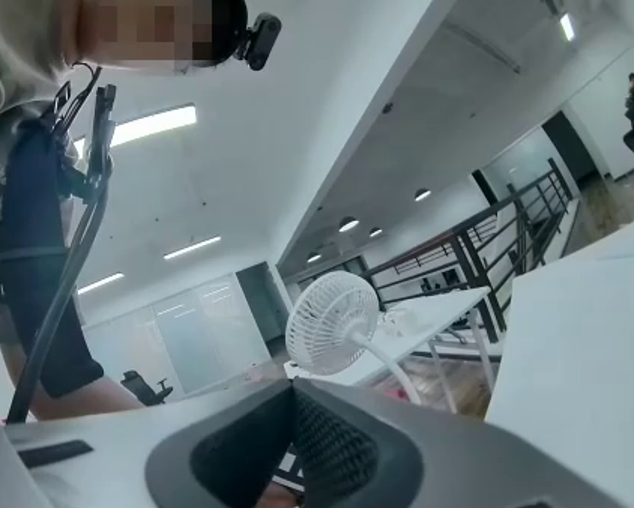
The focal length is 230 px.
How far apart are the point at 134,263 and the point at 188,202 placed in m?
2.284

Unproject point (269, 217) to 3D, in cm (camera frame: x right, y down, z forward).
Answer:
(-105.8, -83.7, 497.4)

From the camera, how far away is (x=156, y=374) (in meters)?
3.874

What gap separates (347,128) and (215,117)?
1.810 m

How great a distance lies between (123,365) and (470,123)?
1000.9cm

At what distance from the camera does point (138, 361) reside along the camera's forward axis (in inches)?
150.26

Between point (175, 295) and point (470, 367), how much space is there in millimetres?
5451

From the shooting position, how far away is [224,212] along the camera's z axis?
4813 millimetres

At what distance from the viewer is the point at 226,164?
3.451 metres

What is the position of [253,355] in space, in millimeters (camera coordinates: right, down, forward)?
(-1451, 2365, 4818)

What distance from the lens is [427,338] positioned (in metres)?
0.631

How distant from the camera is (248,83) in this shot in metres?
2.240

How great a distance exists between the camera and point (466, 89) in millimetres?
3549

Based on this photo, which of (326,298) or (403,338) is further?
(403,338)

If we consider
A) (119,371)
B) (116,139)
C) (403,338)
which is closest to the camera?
(403,338)

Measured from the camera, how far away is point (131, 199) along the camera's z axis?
2986 millimetres

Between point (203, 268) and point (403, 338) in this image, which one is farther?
point (203, 268)

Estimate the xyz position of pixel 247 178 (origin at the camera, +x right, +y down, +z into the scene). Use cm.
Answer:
(-130.2, -145.1, 403.4)

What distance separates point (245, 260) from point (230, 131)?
3256 millimetres

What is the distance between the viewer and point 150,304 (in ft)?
14.127

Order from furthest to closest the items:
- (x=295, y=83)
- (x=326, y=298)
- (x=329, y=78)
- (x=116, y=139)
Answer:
(x=295, y=83) → (x=329, y=78) → (x=116, y=139) → (x=326, y=298)

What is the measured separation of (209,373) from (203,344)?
0.666m

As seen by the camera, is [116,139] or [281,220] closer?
[116,139]
